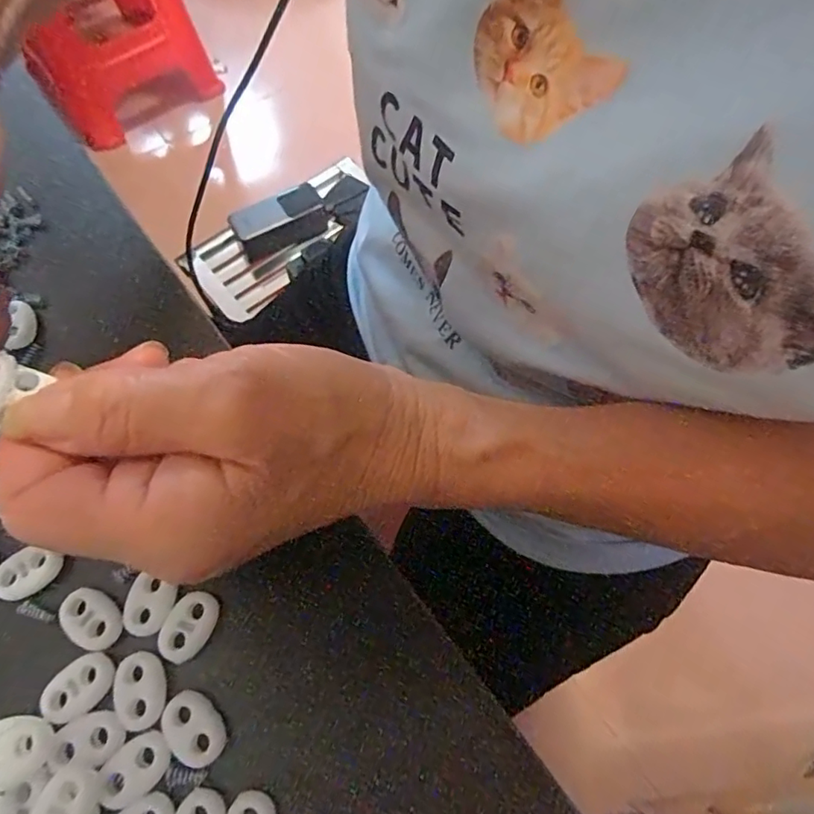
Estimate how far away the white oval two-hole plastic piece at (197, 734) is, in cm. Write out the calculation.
Opposite edges: (192, 690), (192, 768)
True size ≈ 2.4 cm
Size in pixels = 768 − 690 = 78 px
Focal length ≈ 540 px
Depth = focal length × true size / size in pixels = 540 × 2.4 / 78 = 16.6 cm
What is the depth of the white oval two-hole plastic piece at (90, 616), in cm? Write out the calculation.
Opposite edges: (58, 618), (122, 618)
True size ≈ 2.2 cm
Size in pixels = 122 − 58 = 64 px
Depth = focal length × true size / size in pixels = 540 × 2.2 / 64 = 18.6 cm
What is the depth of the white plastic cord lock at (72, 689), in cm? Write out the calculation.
Opposite edges: (46, 720), (108, 657)
True size ≈ 2.8 cm
Size in pixels = √((108 − 46)² + (720 − 657)²) = 88 px
Depth = focal length × true size / size in pixels = 540 × 2.8 / 88 = 17.2 cm
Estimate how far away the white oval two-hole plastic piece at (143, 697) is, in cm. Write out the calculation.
Opposite edges: (139, 651), (139, 732)
True size ≈ 2.6 cm
Size in pixels = 732 − 651 = 81 px
Depth = focal length × true size / size in pixels = 540 × 2.6 / 81 = 17.3 cm
